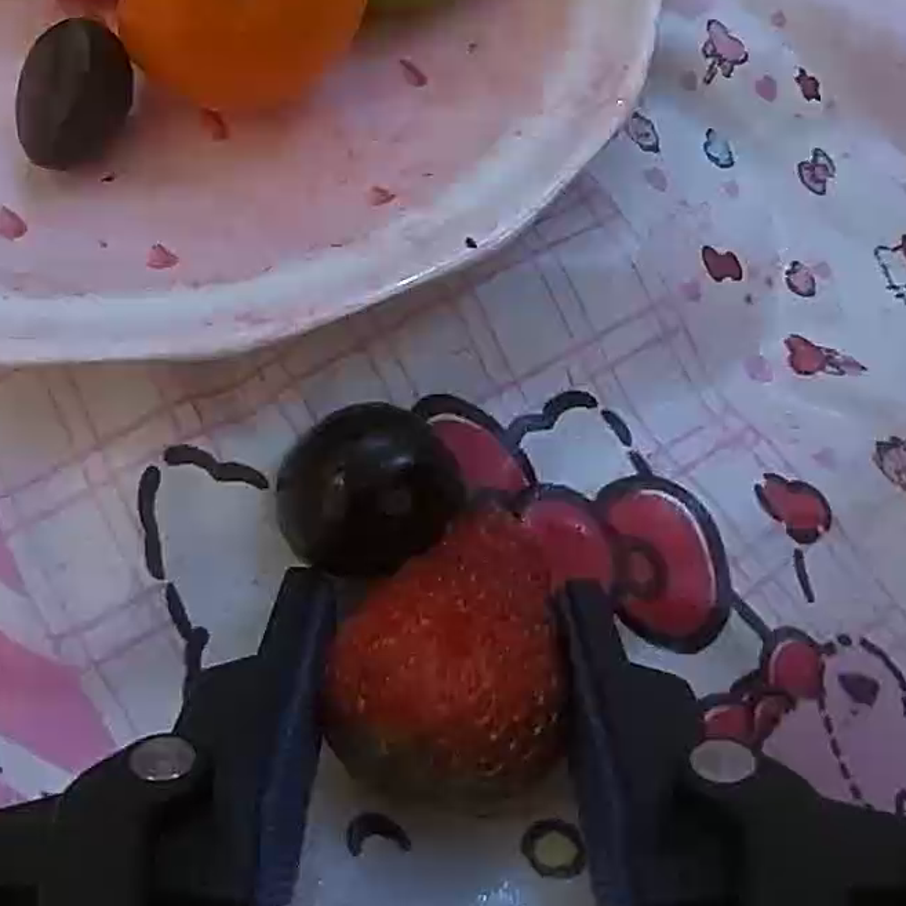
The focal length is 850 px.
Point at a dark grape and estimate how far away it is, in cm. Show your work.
Position in the image: (371, 490)
Edge pixels: (288, 542), (442, 440)
Apparent span = sqrt((442 - 288)^2 + (542 - 440)^2) = 185 px
Actual span: about 2.6 cm
Distance = focal length * actual span / apparent span = 850 * 2.6 / 185 = 11.9 cm
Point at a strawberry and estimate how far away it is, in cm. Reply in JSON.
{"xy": [443, 697], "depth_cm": 9.4}
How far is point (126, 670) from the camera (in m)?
0.115
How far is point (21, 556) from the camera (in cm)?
11.5
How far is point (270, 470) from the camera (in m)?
0.126
